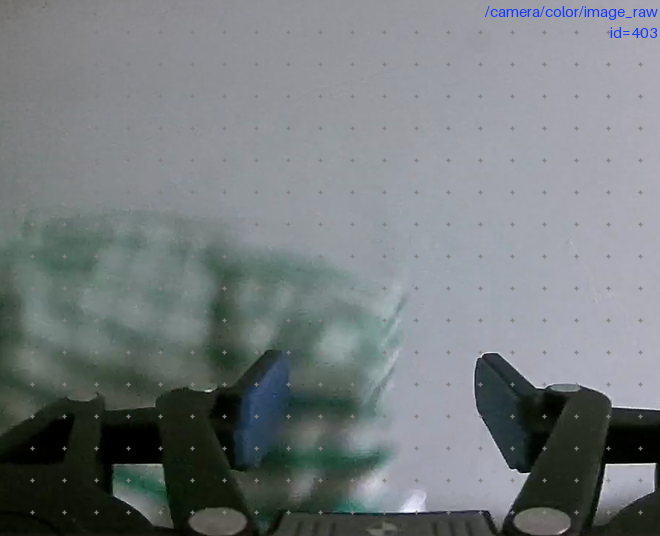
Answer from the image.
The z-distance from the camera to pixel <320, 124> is 33.5 centimeters.
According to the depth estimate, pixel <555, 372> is 35.5 centimeters from the camera.
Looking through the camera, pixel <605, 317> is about 33.2 centimeters away.
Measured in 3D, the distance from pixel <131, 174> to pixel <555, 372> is 33.4 centimeters.
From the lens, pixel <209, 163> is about 36.5 centimeters away.
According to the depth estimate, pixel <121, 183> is 39.1 centimeters from the camera.
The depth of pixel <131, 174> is 38.5 centimeters.
